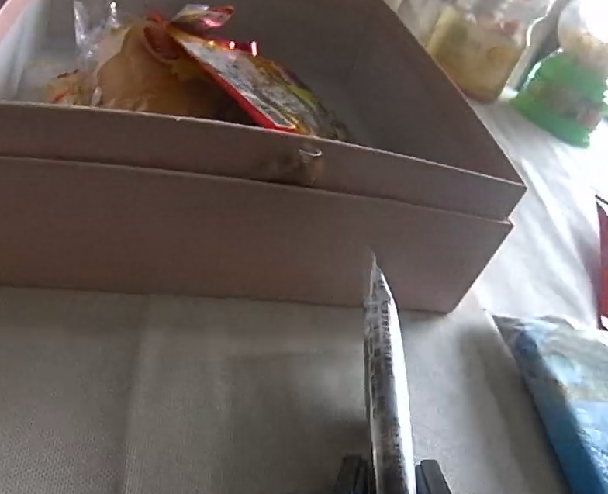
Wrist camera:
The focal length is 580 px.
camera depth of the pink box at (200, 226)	0.178 meters
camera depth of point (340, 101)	0.345 meters
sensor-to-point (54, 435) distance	0.141 meters
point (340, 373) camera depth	0.190 meters
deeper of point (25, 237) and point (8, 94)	point (8, 94)
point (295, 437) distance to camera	0.165 meters
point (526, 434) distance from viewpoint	0.193 meters
